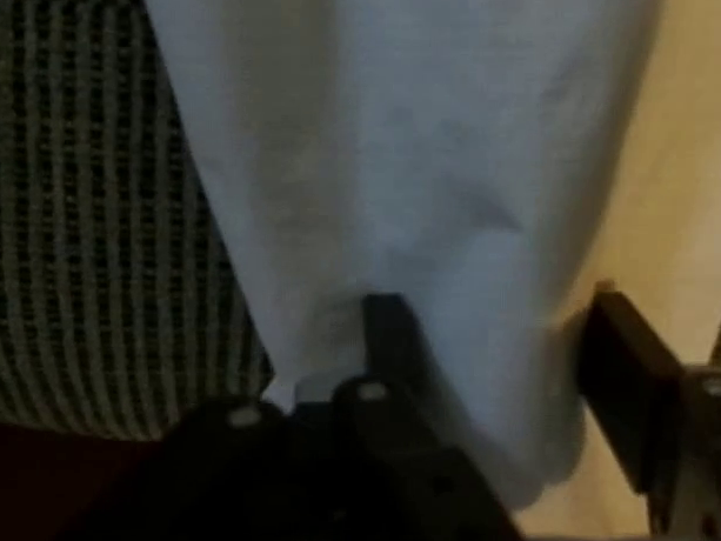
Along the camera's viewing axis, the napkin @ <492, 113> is 5.9 in out.
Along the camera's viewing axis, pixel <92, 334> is 7.2 in out.
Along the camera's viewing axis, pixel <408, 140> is 6.1 in out.
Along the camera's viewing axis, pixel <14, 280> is 6.9 in out.
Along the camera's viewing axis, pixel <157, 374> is 7.7 in out.
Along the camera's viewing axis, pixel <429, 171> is 6.1 in out.
